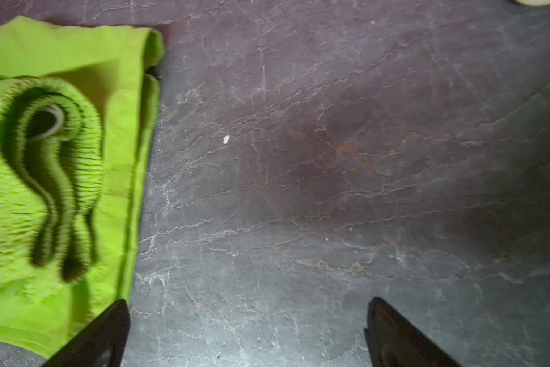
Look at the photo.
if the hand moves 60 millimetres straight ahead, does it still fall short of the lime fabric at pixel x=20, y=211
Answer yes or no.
Yes
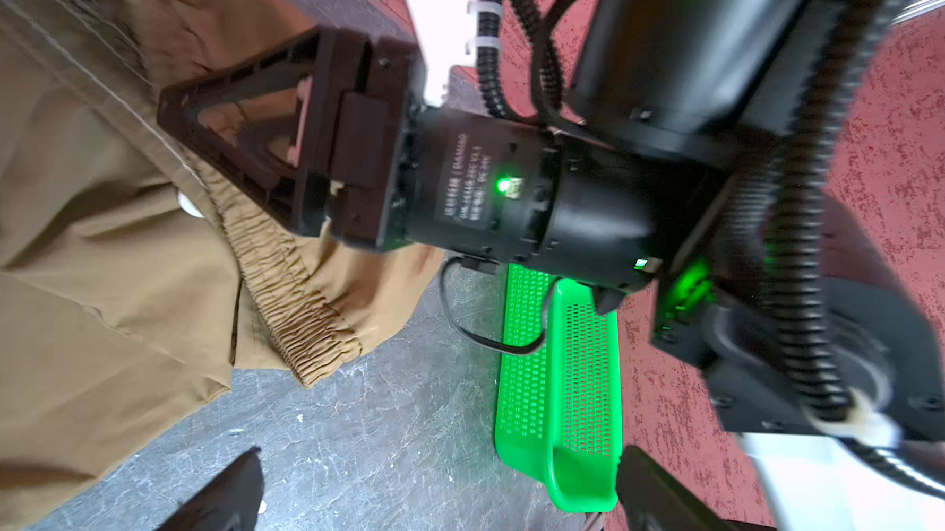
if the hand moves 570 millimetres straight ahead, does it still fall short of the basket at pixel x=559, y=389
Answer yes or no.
No
